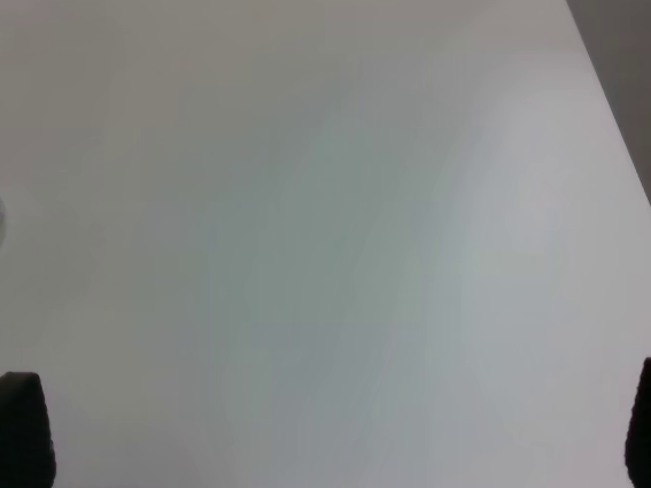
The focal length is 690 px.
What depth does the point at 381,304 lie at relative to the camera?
0.406 meters

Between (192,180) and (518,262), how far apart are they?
0.216 meters

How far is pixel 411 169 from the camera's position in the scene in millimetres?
477

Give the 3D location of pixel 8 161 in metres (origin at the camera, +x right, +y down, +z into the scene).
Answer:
(-0.206, -0.054, 0.455)

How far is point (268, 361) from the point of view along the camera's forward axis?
0.377m

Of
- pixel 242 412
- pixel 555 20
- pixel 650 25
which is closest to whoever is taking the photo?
pixel 242 412

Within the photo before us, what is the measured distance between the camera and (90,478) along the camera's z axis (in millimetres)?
332

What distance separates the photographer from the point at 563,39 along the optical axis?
58.1 centimetres

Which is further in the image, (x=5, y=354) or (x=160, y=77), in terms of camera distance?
(x=160, y=77)

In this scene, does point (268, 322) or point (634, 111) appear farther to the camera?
point (634, 111)

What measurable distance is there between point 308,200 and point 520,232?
0.456ft

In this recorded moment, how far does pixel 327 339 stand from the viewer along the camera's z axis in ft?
1.276

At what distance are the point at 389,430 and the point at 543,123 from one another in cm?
27.5

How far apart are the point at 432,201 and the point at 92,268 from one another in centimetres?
21.9

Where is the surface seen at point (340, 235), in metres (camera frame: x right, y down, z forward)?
(0.009, -0.005, 0.436)

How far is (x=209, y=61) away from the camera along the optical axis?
1.748 ft

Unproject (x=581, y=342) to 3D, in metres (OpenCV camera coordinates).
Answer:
(0.147, 0.057, 0.400)

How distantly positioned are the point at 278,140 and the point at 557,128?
0.205 metres

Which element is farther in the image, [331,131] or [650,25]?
[650,25]

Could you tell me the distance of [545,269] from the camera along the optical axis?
0.432m

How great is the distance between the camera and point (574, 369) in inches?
15.31

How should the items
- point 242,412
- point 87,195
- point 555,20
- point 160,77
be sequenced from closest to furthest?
point 242,412 < point 87,195 < point 160,77 < point 555,20

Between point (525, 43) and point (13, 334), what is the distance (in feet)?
1.450
